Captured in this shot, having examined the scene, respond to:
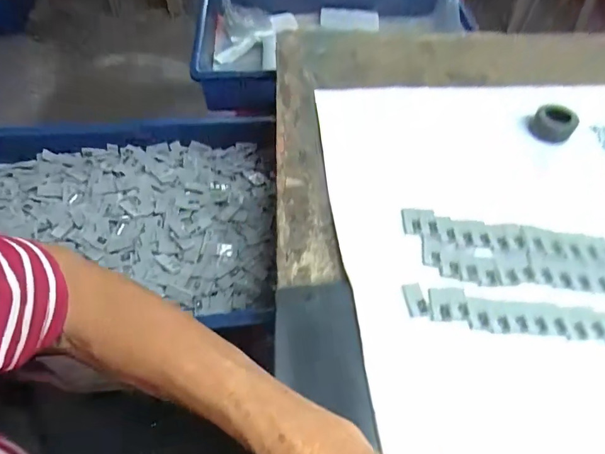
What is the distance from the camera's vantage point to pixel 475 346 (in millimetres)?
308

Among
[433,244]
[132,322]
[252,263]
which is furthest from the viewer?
[252,263]

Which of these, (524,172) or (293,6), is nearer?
(524,172)

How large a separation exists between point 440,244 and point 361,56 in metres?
0.273

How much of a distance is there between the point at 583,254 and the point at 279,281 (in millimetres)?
236

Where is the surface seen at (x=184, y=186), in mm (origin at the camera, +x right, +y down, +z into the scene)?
(-145, -49, 539)

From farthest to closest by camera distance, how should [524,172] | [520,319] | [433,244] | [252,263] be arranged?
[252,263], [524,172], [433,244], [520,319]

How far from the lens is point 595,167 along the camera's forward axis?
42.1 cm

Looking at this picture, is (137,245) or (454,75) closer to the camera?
(137,245)

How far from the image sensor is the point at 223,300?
0.454 m

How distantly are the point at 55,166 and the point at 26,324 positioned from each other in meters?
0.409

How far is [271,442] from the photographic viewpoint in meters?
0.201

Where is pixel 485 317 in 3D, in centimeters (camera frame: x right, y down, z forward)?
(12.9, 6.4, 31.3)

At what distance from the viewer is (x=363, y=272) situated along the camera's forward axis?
0.320 m

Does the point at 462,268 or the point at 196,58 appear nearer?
the point at 462,268

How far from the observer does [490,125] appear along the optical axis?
43.8 centimetres

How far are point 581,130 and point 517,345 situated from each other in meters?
0.256

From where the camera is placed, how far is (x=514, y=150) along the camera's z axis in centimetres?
42.5

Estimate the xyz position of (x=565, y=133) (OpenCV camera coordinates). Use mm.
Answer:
(249, -89, 425)

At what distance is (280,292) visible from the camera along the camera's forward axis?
30.7 centimetres

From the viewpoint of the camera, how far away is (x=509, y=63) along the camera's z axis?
53.3 centimetres

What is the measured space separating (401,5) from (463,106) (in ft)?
1.819

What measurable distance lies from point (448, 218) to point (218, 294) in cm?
23.7
